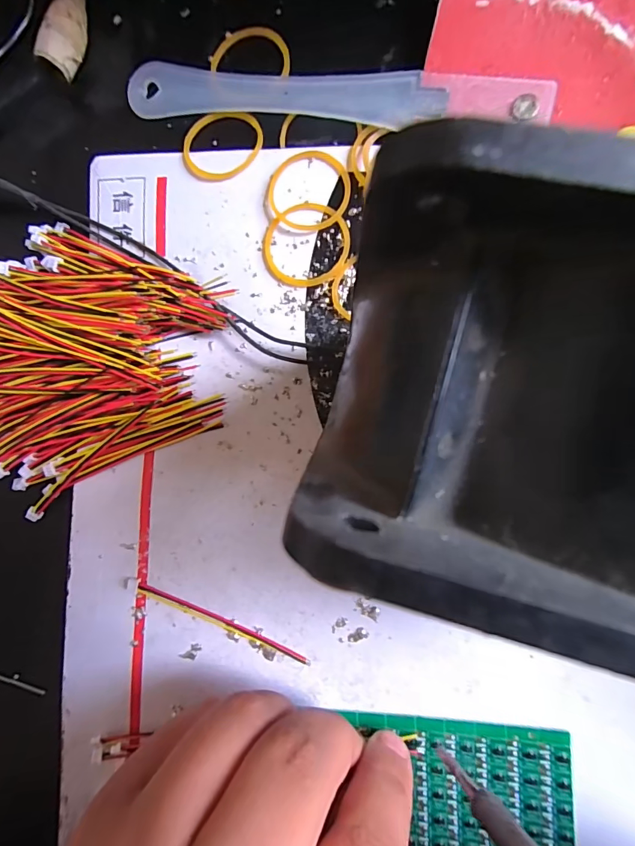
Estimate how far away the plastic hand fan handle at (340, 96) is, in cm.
15.1
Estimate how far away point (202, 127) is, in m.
0.156
